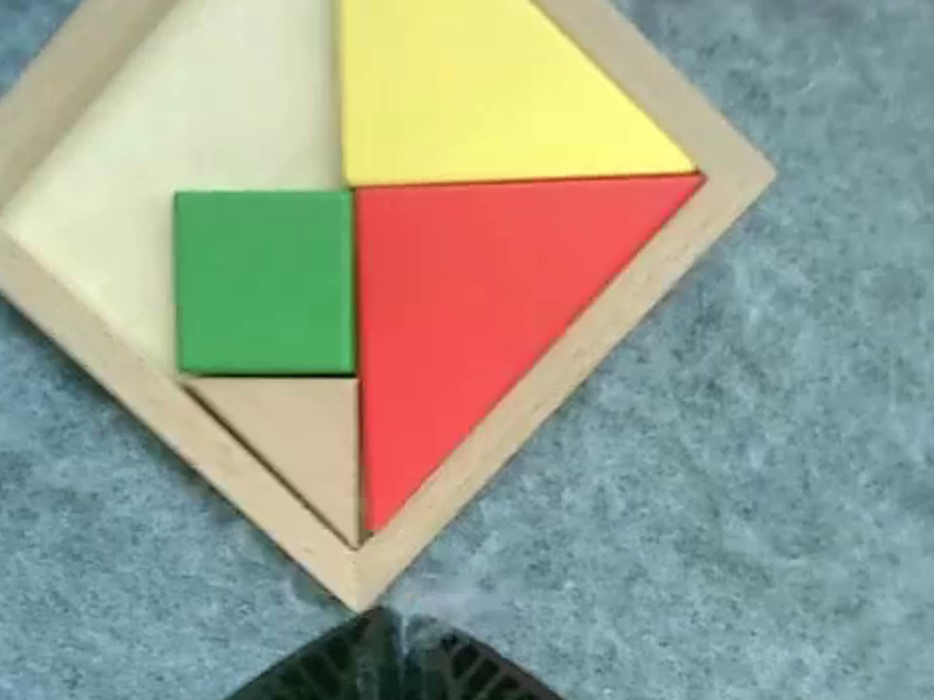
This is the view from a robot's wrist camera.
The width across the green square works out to 35mm.
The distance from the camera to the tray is 181mm.
